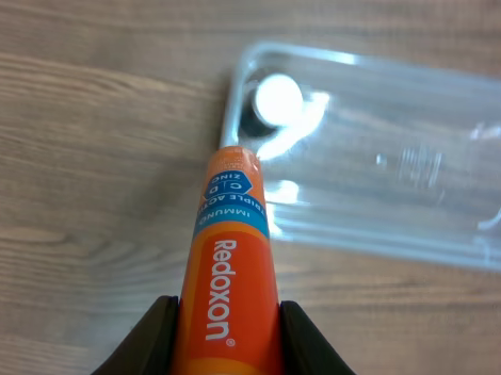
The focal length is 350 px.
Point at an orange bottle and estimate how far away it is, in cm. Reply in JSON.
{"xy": [228, 340], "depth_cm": 7.1}
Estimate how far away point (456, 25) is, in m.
0.326
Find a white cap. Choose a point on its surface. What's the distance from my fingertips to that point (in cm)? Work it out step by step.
Where the fingertips would meet: at (223, 315), depth ≈ 9.5 cm
White cap: at (278, 97), depth ≈ 21.7 cm
Forward = object depth - fingertip depth = 21.7 - 9.5 = 12.2 cm
Right of the fingertips ≈ 3.3 cm
Down from the fingertips ≈ -9.3 cm
Total distance = sqrt(forward^2 + right^2 + down^2) = sqrt(12.2^2 + 3.3^2 + (-9.3)^2) = 15.7 cm
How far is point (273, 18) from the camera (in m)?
0.318
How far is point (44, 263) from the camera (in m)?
0.345
